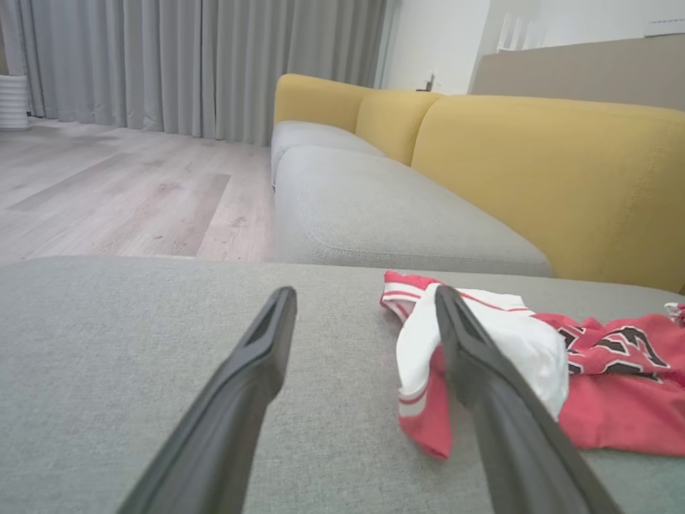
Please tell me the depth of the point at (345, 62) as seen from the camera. about 3301 mm
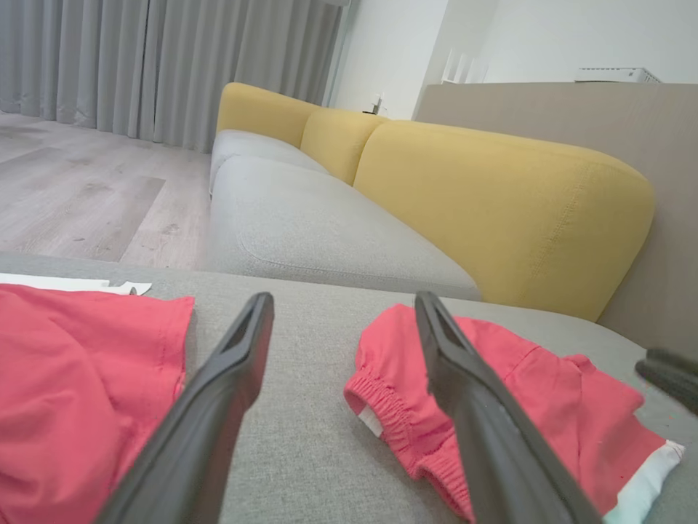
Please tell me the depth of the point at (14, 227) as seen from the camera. about 1101 mm
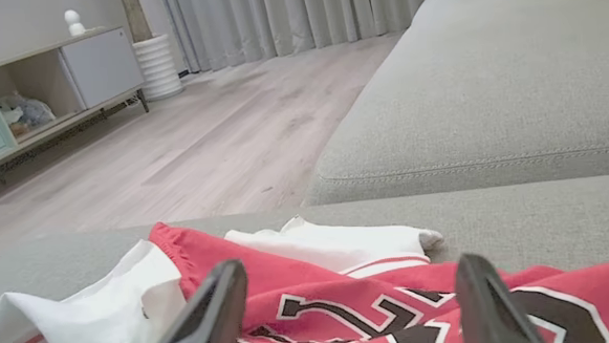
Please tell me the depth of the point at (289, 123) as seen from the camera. about 2136 mm
